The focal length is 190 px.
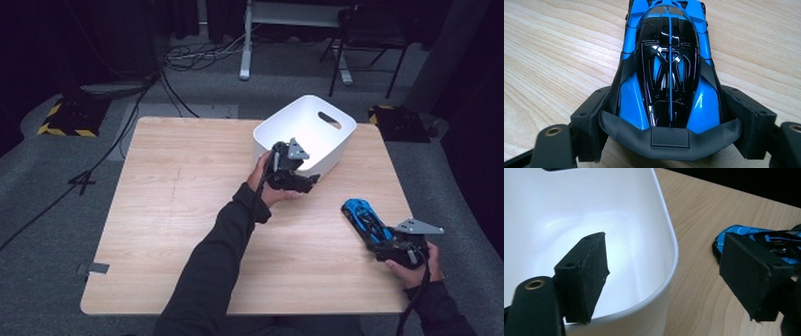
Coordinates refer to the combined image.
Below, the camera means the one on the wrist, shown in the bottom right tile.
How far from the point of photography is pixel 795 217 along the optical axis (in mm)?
327

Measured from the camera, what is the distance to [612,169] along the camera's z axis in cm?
30.2

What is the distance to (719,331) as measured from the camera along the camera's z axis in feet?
0.69

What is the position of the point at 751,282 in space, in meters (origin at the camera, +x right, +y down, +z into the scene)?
(0.043, 0.013, 0.081)

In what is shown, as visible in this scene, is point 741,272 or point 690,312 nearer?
point 741,272

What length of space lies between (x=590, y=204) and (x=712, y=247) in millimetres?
217

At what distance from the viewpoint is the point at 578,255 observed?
3.13 inches

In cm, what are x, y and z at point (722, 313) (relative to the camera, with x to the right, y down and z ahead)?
(8.2, 7.3, 22.2)

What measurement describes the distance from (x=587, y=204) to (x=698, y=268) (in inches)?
8.55

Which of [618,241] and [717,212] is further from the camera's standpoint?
[717,212]

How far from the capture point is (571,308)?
75mm

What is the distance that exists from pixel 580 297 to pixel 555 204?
302 millimetres

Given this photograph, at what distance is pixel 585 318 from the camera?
3.01 inches

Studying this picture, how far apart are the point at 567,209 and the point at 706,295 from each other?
10.57 inches

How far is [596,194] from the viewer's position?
0.32 m

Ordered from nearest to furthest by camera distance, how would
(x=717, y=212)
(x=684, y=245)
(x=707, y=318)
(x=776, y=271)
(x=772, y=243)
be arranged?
(x=776, y=271) → (x=707, y=318) → (x=772, y=243) → (x=684, y=245) → (x=717, y=212)

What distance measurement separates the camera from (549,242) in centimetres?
30.0
